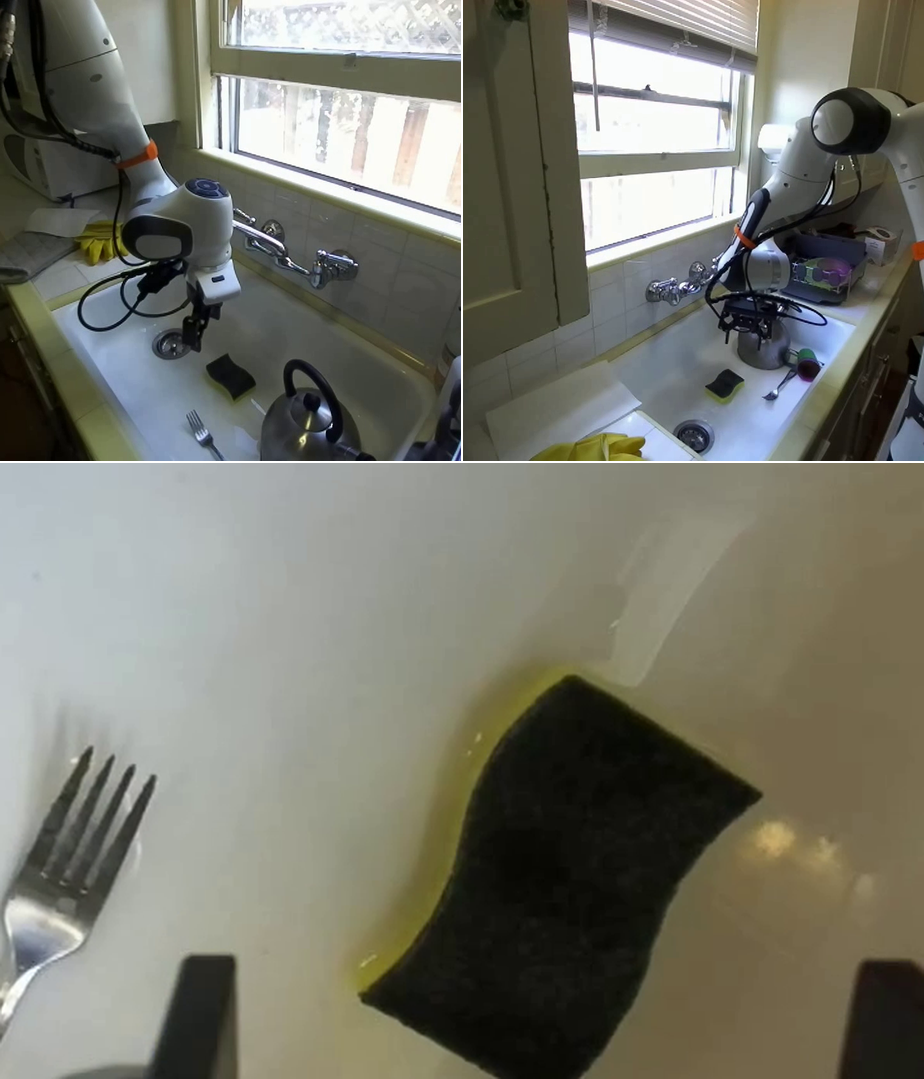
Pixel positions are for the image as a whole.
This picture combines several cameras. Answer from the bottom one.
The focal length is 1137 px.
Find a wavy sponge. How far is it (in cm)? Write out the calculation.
Location: (565, 891)
Endpoints: (444, 1046), (648, 718)
Apparent size = sqrt((648 - 444)^2 + (1046 - 718)^2) = 386 px
Physical size ≈ 11.5 cm
Depth = focal length * physical size / apparent size = 1137 * 11.5 / 386 = 33.9 cm
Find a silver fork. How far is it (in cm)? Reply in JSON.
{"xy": [46, 919], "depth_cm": 34.3}
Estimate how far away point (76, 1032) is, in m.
0.359
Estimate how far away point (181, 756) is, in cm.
33.6
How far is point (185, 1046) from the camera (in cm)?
13.0
